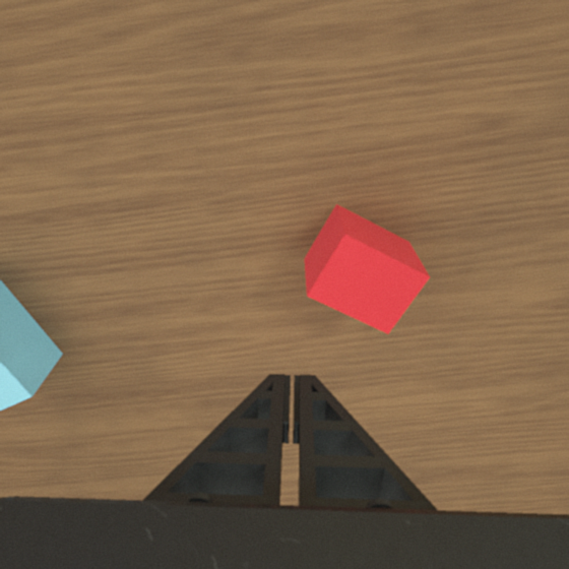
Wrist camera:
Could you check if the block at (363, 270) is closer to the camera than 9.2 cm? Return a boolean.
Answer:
False
